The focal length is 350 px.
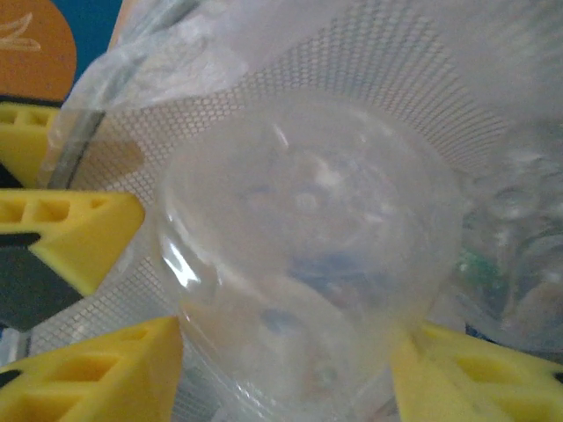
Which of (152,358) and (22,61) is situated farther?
(22,61)

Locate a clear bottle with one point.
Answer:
(308,264)

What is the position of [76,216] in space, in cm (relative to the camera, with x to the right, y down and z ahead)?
(-7.1, 0.2, 11.9)

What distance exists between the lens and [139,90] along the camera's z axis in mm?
120

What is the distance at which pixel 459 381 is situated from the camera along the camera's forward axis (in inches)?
2.41

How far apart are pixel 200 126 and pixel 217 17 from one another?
49mm

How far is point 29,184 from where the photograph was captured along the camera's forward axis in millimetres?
160

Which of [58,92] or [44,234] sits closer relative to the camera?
[44,234]

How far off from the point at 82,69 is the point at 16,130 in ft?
1.476

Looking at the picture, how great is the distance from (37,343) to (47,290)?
5.9 cm

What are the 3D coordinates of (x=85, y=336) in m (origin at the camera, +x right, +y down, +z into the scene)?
(-0.097, 0.062, 0.171)

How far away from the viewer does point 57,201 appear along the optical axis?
123 mm

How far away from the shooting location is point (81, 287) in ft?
0.418

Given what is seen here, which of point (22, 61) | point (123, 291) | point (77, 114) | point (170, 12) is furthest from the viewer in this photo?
point (22, 61)

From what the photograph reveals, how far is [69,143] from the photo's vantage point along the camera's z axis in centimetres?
14.1

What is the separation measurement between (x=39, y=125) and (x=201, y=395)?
0.156m

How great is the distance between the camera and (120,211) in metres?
0.131

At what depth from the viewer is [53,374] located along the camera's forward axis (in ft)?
0.212
